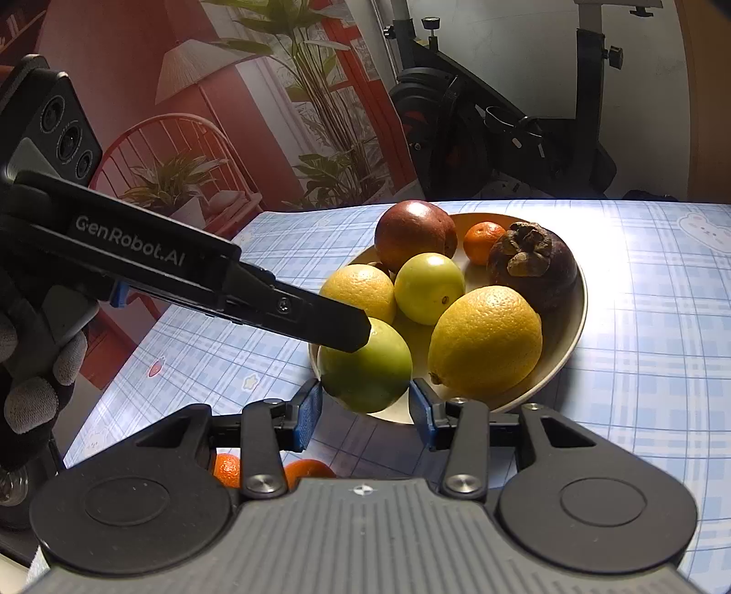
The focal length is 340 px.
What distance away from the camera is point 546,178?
0.77 m

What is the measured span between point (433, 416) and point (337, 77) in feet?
3.09

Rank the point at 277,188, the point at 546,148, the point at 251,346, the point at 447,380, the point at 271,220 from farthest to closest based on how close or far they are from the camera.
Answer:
the point at 277,188, the point at 546,148, the point at 271,220, the point at 251,346, the point at 447,380

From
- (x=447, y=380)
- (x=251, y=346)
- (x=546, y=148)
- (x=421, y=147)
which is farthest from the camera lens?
(x=421, y=147)

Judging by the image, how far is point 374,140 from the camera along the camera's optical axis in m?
0.92

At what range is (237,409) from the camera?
0.817 ft

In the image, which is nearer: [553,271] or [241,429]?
[241,429]

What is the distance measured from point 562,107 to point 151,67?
1143mm

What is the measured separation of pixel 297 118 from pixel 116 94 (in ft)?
1.53

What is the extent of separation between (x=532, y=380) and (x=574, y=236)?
159mm

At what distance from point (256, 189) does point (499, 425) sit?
0.84 meters

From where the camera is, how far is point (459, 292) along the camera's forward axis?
20.6cm

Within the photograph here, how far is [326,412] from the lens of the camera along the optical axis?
0.22 meters

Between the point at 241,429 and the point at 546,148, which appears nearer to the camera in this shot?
the point at 241,429

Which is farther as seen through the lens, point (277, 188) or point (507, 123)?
point (277, 188)

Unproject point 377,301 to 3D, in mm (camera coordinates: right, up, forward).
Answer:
(10, 1, 210)

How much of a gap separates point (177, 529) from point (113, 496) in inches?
0.65

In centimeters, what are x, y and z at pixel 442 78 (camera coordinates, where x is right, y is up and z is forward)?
(22.2, 62.0, 79.1)

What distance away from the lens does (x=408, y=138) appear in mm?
1053

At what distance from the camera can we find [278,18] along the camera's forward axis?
62.8 centimetres

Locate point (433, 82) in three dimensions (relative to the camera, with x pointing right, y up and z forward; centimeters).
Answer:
(20.5, 62.5, 82.0)

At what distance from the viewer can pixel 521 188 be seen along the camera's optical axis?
0.91 meters

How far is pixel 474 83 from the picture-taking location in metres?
0.74
